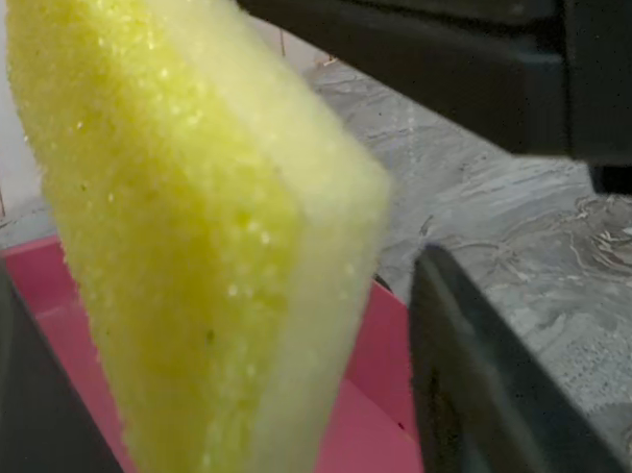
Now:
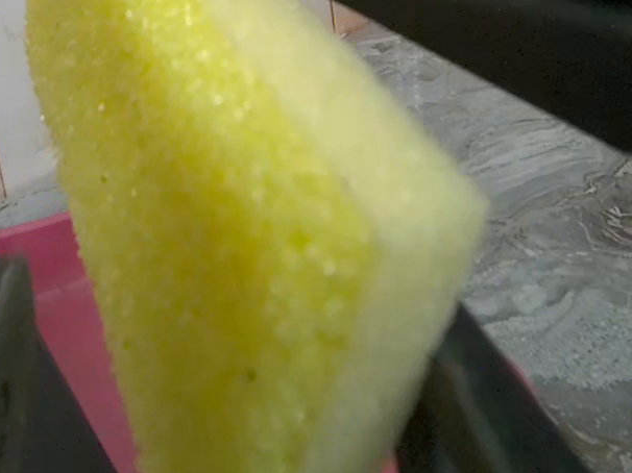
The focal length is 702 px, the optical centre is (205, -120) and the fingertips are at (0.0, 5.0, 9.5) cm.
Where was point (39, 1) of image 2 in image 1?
[20, 31]
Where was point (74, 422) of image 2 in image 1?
[84, 431]
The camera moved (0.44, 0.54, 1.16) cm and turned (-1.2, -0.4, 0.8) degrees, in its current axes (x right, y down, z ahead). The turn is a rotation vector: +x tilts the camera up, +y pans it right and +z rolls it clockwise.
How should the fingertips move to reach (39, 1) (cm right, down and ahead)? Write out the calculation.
In image 1: (20, 31)
Lens distortion: small
With the camera's turn undone = (20, 31) rotated by (1.2, 0.4, -0.8) degrees = (28, 18)
Disparity in y = 18 - 1 = 17 px
Pixels from centre = 18 - (-120) = 138 px
Depth = (focal length × move down - pixels from centre × move ahead) / disparity = (702 × 0.54 - 138 × 1.16) / 17 = (379.08 - 160.08) / 17 = 219 / 17 = 12.9 cm
Right of the camera = (x - centre x) × depth / focal length = (39 - 205) × 12.9 / 702 = -3.1 cm
Down from the camera = (y - centre y) × depth / focal length = (1 - (-120)) × 12.9 / 702 = 2.2 cm
From the fingertips = (right, down, depth) - fingertips = (-3.1, 2.2, 12.9) - (0.0, 5.0, 9.5) = (-3.1, -2.8, 3.4) cm
Between the fingers? no
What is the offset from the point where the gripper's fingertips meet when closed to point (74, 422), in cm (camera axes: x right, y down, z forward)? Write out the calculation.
In image 1: (84, 431)
Lens distortion: small
With the camera's turn undone = (84, 431) rotated by (1.2, 0.4, -0.8) degrees = (98, 409)
Disparity in x = 98 - 74 = 24 px
Pixels from centre = 98 - 205 = -107 px
Depth = (focal length × move right - pixels from centre × move ahead) / disparity = (702 × 0.44 - (-107) × 1.16) / 24 = (308.88 - (-124.12)) / 24 = 433 / 24 = 18.0 cm
Right of the camera ≈ -3.4 cm
Down from the camera ≈ 13.0 cm
From the fingertips = (right, down, depth) - fingertips = (-3.4, 13.0, 18.0) - (0.0, 5.0, 9.5) = (-3.4, 8.0, 8.5) cm
Between the fingers? no
